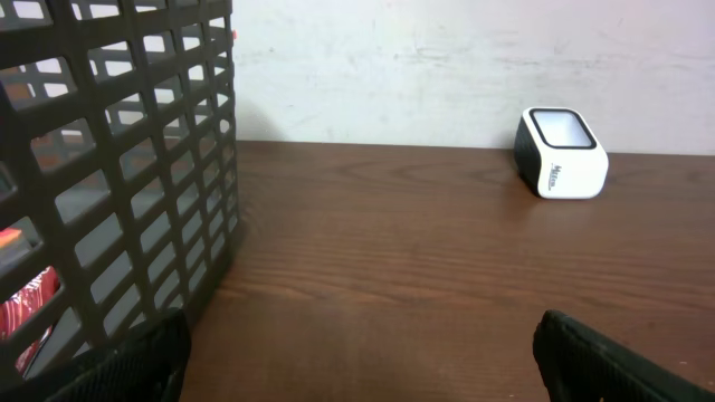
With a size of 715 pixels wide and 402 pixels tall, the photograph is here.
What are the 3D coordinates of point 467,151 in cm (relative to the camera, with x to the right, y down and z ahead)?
(18.0, -8.4, 60.5)

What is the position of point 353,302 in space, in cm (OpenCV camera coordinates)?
(-0.5, 8.9, 32.1)

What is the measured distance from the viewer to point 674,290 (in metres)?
0.341

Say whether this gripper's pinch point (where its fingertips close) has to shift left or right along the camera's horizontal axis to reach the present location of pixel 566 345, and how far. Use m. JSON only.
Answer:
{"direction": "right", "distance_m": 0.048}

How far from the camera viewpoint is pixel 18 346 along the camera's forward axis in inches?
4.92

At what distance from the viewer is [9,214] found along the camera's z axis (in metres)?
0.117

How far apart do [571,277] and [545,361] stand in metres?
0.310

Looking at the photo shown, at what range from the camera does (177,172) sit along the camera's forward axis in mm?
231

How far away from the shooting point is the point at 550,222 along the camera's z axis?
0.432 m

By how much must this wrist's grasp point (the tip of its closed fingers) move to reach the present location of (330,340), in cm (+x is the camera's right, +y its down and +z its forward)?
(-2.2, 7.6, 19.1)

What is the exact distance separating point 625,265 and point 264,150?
502 millimetres

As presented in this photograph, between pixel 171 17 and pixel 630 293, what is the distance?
425mm

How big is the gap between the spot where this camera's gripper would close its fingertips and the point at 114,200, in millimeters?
135

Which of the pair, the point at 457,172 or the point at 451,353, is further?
the point at 457,172

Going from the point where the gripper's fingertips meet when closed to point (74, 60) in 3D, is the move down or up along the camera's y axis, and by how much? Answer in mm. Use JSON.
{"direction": "up", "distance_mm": 85}

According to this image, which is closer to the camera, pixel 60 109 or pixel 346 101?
pixel 60 109

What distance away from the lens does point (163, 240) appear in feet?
0.696

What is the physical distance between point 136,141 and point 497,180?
46.0 centimetres

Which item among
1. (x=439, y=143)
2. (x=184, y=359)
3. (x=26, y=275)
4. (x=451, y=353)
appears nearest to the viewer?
(x=184, y=359)

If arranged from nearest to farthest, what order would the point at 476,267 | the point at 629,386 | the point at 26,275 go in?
the point at 629,386, the point at 26,275, the point at 476,267

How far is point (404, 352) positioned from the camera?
0.279 m

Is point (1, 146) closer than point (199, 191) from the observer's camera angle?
Yes

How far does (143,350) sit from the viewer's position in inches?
3.09

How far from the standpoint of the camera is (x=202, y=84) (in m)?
0.235

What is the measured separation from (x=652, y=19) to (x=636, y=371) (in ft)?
2.087

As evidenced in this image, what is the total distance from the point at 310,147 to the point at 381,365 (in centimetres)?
40.3

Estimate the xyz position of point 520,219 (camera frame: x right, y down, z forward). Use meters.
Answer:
(0.194, 0.021, 0.437)
